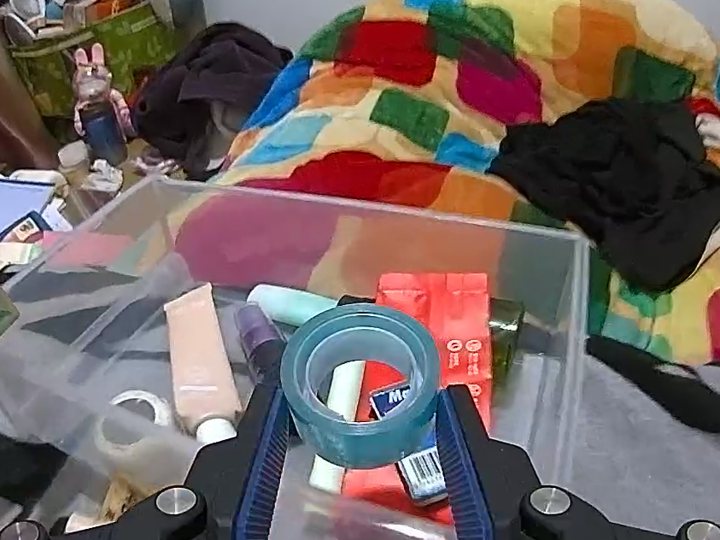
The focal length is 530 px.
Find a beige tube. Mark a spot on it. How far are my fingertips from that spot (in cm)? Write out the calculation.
Where the fingertips would meet: pixel (359, 418), depth: about 12.9 cm
Beige tube: pixel (202, 377), depth: about 25.1 cm
Ahead = object depth - fingertip depth = 25.1 - 12.9 = 12.2 cm
Right of the fingertips: about -7.6 cm
Down from the fingertips: about 1.5 cm
Total distance = sqrt(ahead^2 + right^2 + down^2) = sqrt(12.2^2 + (-7.6)^2 + 1.5^2) = 14.5 cm
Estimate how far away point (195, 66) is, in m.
0.93
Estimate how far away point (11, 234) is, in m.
0.73
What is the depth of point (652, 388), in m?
0.22
